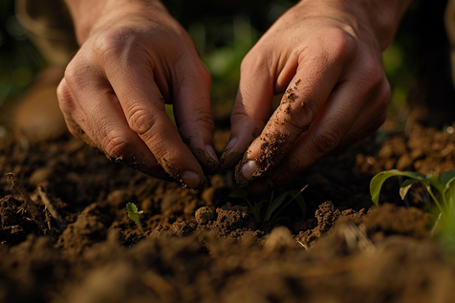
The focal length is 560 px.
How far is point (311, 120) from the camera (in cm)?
31.9
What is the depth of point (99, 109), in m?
0.33
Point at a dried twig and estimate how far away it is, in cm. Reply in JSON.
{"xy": [26, 199], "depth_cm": 32.1}
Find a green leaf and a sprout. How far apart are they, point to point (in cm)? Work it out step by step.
Green leaf: at (389, 174), depth ≈ 30.1 cm
Sprout: at (428, 183), depth ≈ 30.7 cm
Difference across the image ≈ 2.4 cm
Depth difference = 30.7 - 30.1 = 0.6 cm
Distance = √(difference across the image² + depth difference²) = √(2.4² + 0.6²) = 2.5 cm
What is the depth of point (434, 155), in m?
0.41
